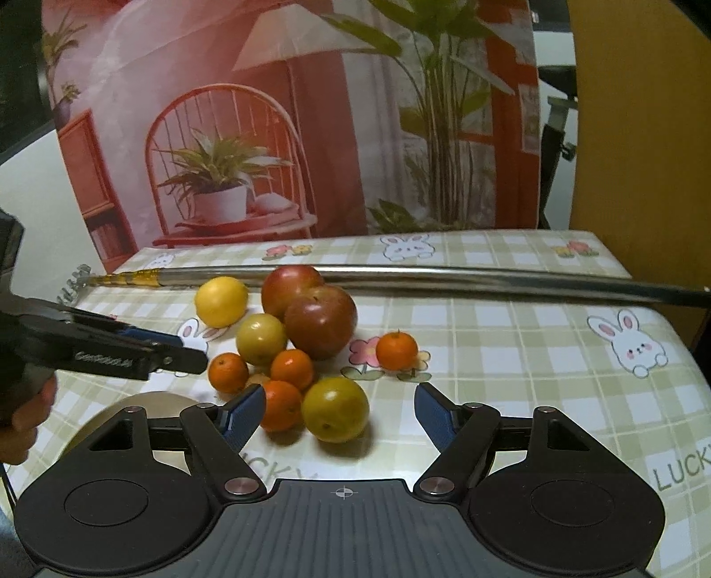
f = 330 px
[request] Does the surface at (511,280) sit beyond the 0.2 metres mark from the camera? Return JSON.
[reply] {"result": true}
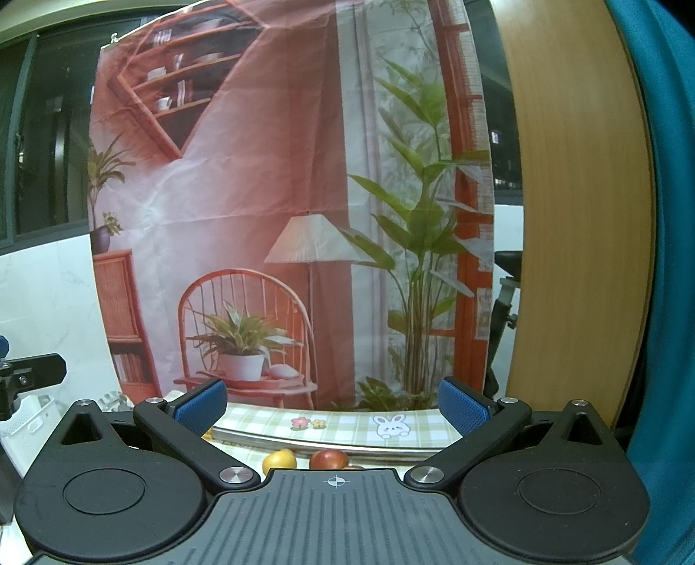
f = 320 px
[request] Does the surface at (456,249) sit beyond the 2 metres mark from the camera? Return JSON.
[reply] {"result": false}
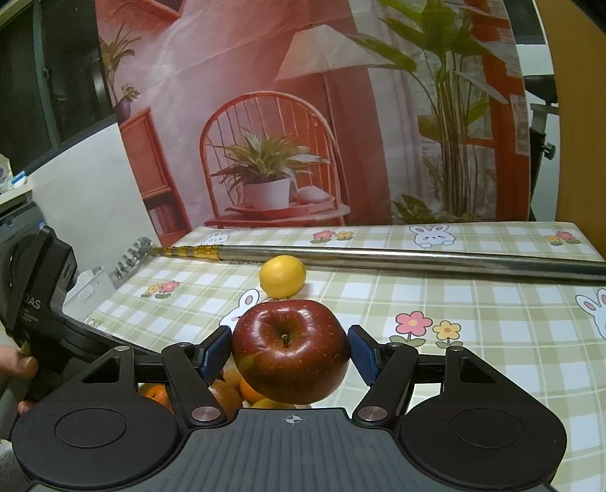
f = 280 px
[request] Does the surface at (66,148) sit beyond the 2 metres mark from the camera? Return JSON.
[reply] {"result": false}
